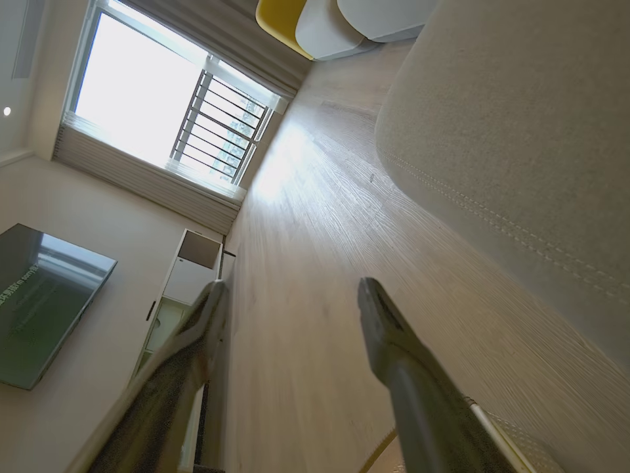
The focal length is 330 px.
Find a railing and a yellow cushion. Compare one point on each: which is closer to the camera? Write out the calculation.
Railing: pixel (227, 117), depth: about 367.5 cm
Yellow cushion: pixel (277, 17), depth: about 251.1 cm
Depths: 251.1 < 367.5
Closer to the camera: yellow cushion
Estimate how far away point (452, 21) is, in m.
0.33
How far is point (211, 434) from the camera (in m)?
1.68
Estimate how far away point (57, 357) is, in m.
1.71
